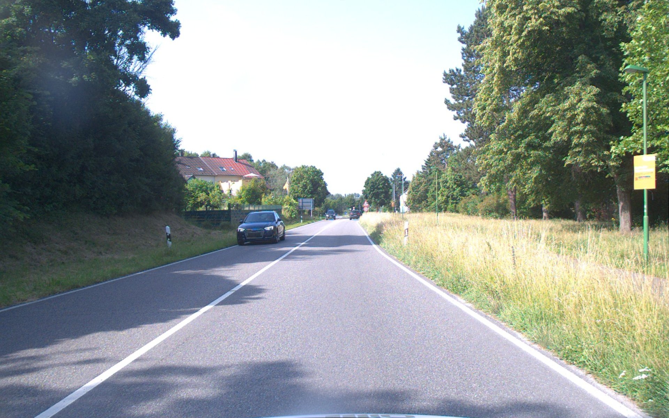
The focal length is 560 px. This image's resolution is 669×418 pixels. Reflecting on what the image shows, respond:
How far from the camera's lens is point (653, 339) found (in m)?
5.15

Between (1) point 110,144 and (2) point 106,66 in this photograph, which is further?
(1) point 110,144

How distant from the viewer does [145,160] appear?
27.4m

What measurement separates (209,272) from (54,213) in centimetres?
1071

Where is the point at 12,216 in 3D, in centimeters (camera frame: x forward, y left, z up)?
(1632, 951, -30)

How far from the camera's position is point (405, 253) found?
54.7 feet

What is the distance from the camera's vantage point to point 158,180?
29988 millimetres

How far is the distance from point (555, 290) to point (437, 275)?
14.3ft

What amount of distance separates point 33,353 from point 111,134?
19580mm

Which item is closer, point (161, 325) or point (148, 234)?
point (161, 325)

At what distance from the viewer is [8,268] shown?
14689mm

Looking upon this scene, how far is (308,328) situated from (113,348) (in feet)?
7.63

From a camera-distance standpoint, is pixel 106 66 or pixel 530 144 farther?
pixel 530 144

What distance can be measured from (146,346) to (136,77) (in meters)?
19.5

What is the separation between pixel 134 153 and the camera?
27.6 m

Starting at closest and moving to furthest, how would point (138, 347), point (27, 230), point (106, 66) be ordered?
point (138, 347) < point (27, 230) < point (106, 66)

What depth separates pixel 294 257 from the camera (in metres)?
17.1

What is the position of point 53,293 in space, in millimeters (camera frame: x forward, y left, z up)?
(10999, 5601, -1632)

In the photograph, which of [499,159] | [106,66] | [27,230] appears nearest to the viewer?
[27,230]

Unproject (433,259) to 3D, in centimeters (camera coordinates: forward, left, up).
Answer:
(1384, -229, -127)

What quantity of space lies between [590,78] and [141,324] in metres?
25.1

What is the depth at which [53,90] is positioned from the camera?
19.4m

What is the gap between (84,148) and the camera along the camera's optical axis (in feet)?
76.2
